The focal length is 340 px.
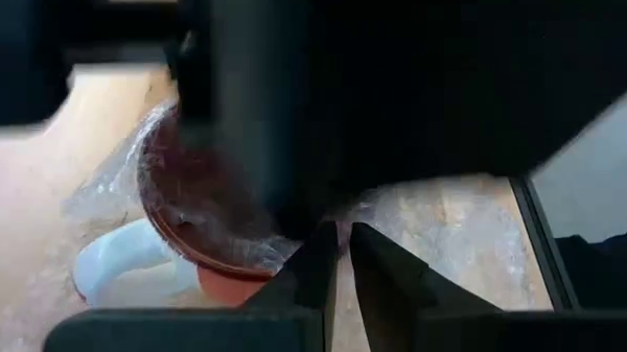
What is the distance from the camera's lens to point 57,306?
18.9cm

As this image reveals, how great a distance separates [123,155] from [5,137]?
0.273 ft

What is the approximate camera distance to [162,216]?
0.425 feet

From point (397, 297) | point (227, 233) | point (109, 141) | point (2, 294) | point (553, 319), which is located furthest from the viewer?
point (109, 141)

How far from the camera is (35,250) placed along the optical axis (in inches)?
7.99

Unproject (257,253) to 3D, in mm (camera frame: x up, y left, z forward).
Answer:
(-29, 21, 127)

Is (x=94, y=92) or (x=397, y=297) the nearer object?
(x=397, y=297)

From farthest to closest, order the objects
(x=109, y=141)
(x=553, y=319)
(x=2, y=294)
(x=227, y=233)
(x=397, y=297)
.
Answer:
(x=109, y=141), (x=2, y=294), (x=227, y=233), (x=397, y=297), (x=553, y=319)

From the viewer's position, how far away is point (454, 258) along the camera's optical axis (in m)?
0.251

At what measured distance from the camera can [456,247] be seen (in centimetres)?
25.5

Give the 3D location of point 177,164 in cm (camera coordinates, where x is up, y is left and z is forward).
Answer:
(0.5, 5.4, 13.4)

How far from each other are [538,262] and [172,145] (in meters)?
0.261

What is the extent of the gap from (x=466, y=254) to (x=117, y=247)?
0.754 feet

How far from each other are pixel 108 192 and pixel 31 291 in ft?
0.229

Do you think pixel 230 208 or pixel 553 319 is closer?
pixel 553 319

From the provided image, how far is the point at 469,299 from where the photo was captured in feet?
0.200

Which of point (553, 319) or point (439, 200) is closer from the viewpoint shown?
point (553, 319)

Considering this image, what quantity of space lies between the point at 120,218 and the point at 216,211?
0.124 meters

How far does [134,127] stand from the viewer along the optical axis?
0.257 metres

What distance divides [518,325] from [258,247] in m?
0.103

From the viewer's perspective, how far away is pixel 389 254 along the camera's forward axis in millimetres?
81

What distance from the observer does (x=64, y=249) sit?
20.5 centimetres

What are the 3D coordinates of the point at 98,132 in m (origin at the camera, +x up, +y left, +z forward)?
(0.033, 0.160, 0.251)
